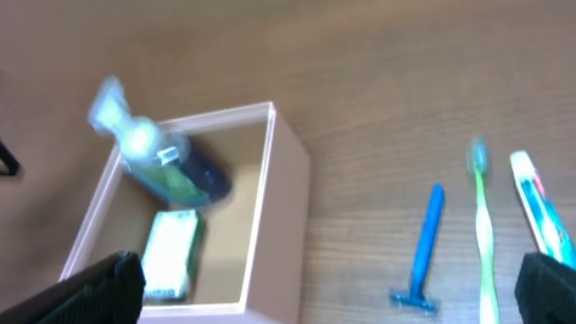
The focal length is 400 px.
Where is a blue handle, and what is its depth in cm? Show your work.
Location: (429, 234)
Opposite edges: (414, 291), (440, 185)
Span in the image = sqrt((440 - 414)^2 + (291 - 185)^2) = 109 px
Physical span ≈ 10.3 cm
Distance = focal length * physical span / span in the image = 400 * 10.3 / 109 = 37.8 cm
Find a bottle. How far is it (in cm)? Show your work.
Location: (166, 163)
Opposite edges: (134, 175), (170, 131)
Span in the image = sqrt((170 - 134)^2 + (175 - 131)^2) = 57 px
Physical span ≈ 5.9 cm
Distance = focal length * physical span / span in the image = 400 * 5.9 / 57 = 41.4 cm
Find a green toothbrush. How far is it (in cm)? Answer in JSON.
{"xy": [477, 151], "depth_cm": 37.9}
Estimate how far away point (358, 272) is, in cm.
36.9
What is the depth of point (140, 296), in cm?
9.8
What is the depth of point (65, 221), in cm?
54.0
